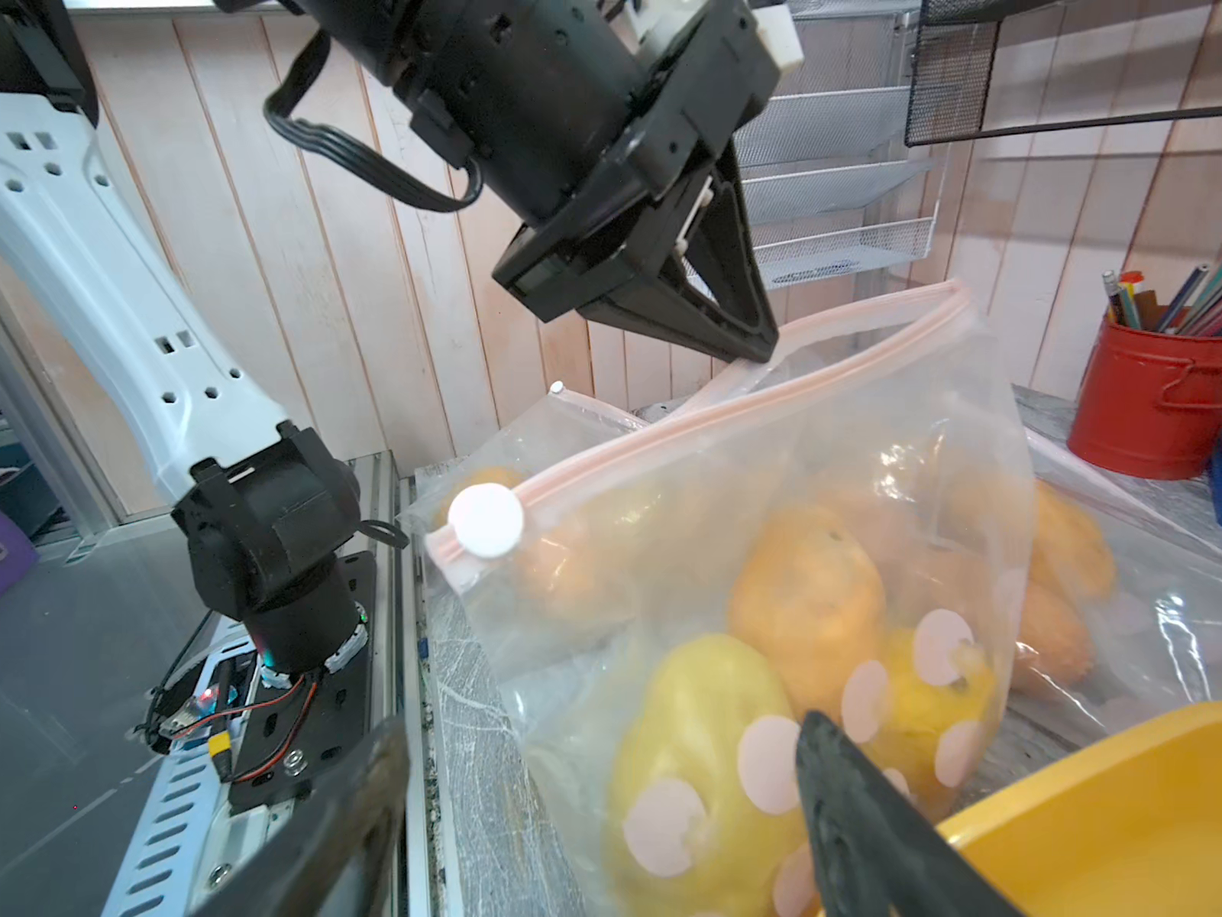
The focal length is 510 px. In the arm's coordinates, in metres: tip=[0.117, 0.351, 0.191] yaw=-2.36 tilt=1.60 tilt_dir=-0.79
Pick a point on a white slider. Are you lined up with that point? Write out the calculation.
White slider: pixel (488, 519)
Where the gripper would land if it went straight down: below the image
Gap right in the image: about -0.027 m
Gap up in the image: about 0.042 m
Image right, in the arm's axes = (cos(yaw), sin(yaw)) = (cos(-2.36), sin(-2.36)) = (-0.710, -0.704)
Image up, in the arm's axes = (-sin(yaw), cos(yaw)) = (0.704, -0.710)
Move = gap right * image right + gap up * image up = -0.027 * (-0.710, -0.704) + 0.042 * (0.704, -0.710) = (0.049, -0.011) m
Target = tip + move = (0.117, 0.351) + (0.049, -0.011) = (0.166, 0.340) m
Length of the move = sqrt(0.049^2 + (-0.011)^2) = 0.050 m
Lined up (within 0.02 m)? 0.050 >= 0.02, so no
